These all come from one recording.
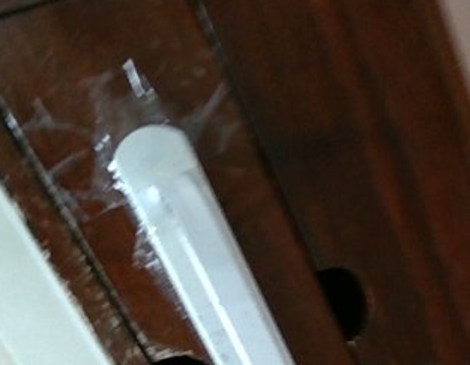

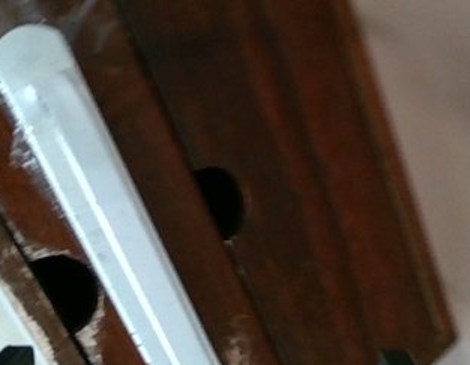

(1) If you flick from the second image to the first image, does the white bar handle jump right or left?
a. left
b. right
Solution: b
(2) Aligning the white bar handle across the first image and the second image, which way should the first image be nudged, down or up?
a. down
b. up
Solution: b
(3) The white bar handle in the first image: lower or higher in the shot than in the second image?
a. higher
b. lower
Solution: b
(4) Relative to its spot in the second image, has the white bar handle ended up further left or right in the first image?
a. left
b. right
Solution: b
